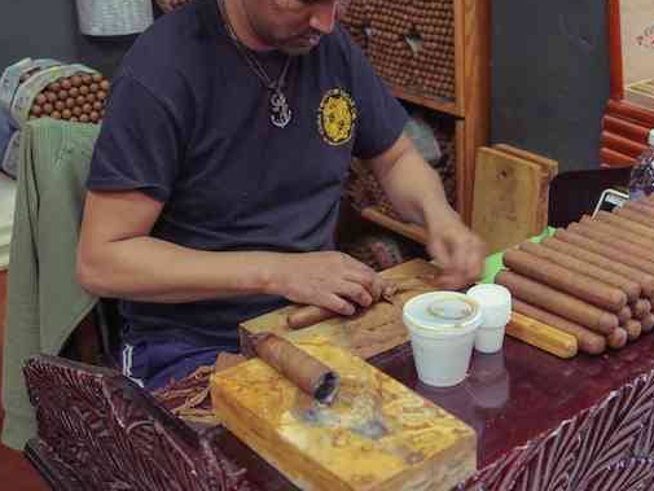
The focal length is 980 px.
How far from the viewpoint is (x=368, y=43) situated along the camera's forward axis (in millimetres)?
3737

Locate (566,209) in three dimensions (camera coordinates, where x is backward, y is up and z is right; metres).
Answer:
(-2.30, 0.09, 0.57)

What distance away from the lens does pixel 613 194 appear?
2115 mm

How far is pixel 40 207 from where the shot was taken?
6.77ft

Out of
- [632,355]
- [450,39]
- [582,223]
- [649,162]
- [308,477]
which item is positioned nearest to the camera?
[308,477]

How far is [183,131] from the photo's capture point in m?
1.92

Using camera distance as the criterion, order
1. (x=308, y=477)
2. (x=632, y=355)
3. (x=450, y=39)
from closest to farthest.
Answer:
(x=308, y=477) < (x=632, y=355) < (x=450, y=39)

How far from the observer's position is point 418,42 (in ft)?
11.3

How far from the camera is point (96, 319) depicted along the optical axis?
7.21ft

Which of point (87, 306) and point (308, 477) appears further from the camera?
point (87, 306)

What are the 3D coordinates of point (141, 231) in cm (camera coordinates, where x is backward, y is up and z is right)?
(-192, 3, -35)

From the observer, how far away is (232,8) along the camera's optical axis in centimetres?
195

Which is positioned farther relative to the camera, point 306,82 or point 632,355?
point 306,82

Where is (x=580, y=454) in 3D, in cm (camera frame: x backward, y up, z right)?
(-123, -27, 32)

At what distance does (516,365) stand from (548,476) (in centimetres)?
21

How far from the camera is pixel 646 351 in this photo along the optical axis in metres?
1.36

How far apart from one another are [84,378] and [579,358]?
694 millimetres

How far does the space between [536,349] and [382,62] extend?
237cm

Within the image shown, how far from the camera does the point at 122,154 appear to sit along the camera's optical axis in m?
1.85

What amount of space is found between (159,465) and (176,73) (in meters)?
0.86

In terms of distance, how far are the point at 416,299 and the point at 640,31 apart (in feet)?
5.50

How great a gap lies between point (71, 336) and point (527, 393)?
121cm

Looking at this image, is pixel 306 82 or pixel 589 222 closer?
pixel 589 222
